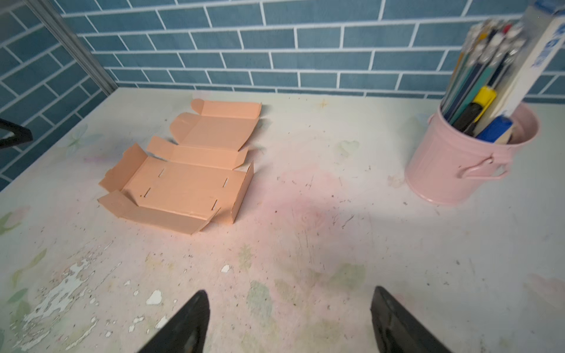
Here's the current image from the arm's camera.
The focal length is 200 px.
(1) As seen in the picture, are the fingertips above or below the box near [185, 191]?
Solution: below
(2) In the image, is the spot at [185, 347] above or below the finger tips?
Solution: below
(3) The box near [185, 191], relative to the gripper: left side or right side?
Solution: left
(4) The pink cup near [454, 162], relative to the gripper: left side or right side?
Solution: right
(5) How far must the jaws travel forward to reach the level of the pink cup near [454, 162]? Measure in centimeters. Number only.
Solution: 16.3
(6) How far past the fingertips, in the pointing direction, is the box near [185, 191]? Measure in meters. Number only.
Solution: 0.269
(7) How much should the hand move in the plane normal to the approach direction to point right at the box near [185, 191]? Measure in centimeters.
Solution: left: 18.8, down: 9.3
